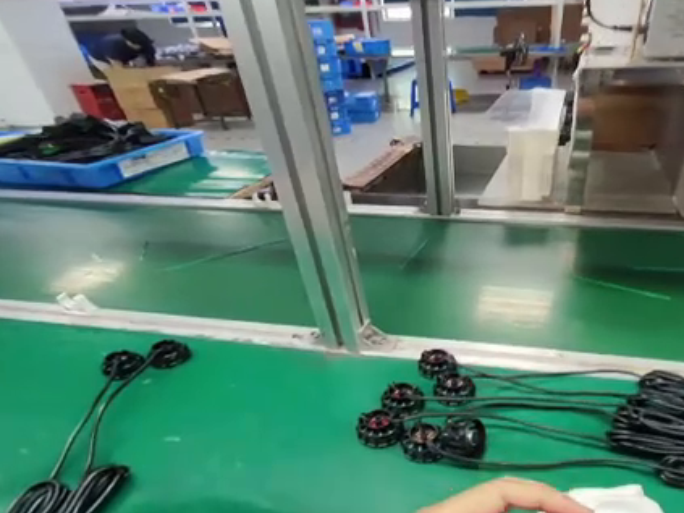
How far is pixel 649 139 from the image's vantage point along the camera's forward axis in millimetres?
1141

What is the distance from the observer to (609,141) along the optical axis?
1.15 meters

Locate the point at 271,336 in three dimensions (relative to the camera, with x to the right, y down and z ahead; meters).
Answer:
(-0.076, 0.121, 0.607)

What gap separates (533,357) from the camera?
0.49 meters

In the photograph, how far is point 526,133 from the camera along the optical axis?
854 mm

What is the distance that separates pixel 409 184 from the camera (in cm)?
142.2

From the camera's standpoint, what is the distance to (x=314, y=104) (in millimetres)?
397

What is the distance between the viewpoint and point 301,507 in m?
0.38

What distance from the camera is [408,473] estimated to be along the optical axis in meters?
0.39

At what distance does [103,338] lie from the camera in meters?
0.68
